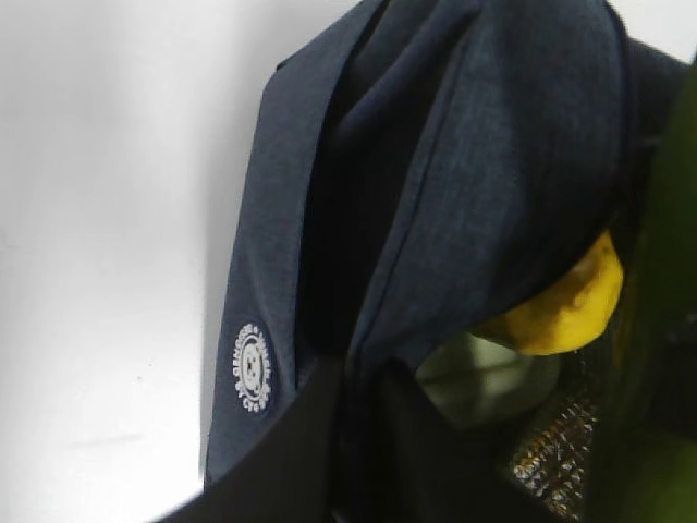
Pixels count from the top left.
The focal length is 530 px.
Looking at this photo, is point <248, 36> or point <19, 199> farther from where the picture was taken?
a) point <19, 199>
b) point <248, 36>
b
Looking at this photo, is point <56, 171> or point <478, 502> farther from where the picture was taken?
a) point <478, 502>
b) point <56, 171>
b
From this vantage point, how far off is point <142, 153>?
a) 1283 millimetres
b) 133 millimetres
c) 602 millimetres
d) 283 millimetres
d
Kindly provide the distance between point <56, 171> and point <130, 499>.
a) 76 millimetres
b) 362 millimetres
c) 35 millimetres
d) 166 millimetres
d
